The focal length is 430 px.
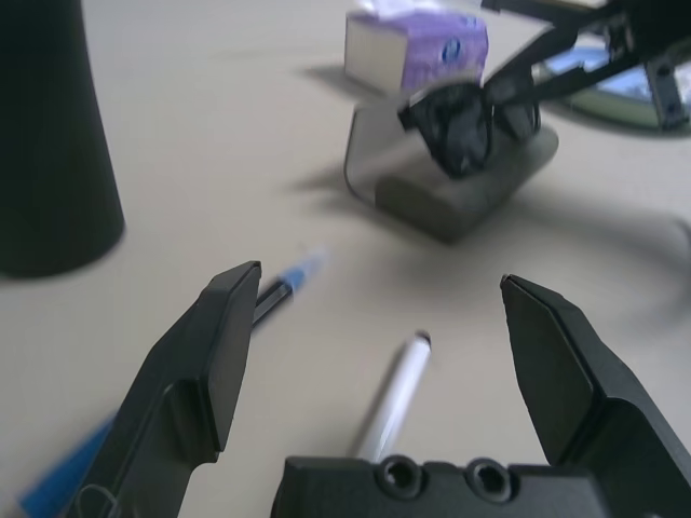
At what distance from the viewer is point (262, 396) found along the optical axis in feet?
0.545

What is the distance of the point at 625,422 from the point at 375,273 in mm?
155

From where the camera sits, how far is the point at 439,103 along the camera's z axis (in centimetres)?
23.8

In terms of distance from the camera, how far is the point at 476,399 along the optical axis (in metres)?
0.171

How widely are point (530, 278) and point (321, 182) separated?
0.481 feet

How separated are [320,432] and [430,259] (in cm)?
11.8

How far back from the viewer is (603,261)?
0.248 metres

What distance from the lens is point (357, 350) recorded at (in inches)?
7.32

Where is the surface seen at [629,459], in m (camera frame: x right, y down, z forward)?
(0.051, 0.035, 0.075)

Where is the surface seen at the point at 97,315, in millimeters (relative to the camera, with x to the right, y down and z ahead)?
(-111, 25, 192)

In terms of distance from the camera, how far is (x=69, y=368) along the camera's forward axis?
0.170 meters

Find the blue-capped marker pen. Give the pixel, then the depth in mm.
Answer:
(282, 283), 203 mm

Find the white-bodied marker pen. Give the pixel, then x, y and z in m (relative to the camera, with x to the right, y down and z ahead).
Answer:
[391, 393], at (0.019, 0.053, 0.169)

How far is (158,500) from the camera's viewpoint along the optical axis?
7.2cm

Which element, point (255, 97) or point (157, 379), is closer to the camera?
point (157, 379)

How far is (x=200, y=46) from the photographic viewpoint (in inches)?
20.52

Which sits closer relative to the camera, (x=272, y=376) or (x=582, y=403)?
(x=582, y=403)

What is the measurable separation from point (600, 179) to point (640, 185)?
0.030 metres

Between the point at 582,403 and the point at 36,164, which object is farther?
the point at 36,164
